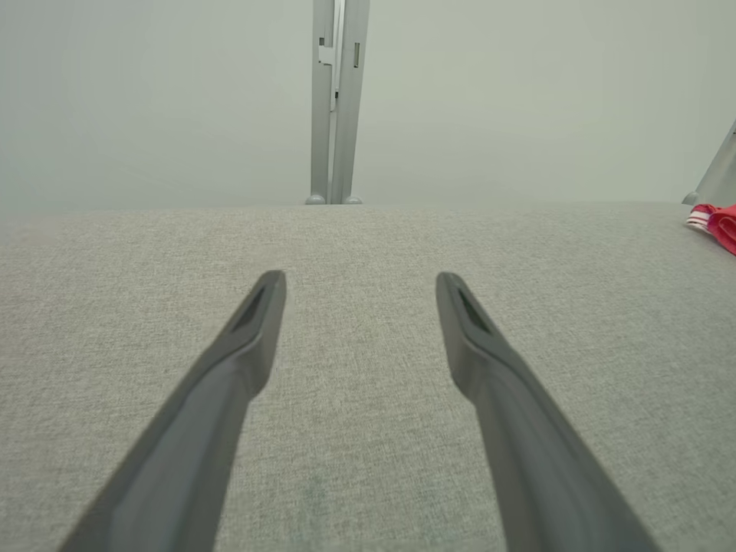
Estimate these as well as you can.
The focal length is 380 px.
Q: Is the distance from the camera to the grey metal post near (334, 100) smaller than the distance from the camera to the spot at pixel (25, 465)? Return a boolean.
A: False
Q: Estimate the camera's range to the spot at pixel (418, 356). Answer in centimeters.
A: 22.2
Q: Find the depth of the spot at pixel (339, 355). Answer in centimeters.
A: 21.6
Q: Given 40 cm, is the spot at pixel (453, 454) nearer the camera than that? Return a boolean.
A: True
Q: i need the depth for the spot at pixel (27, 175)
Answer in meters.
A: 0.560
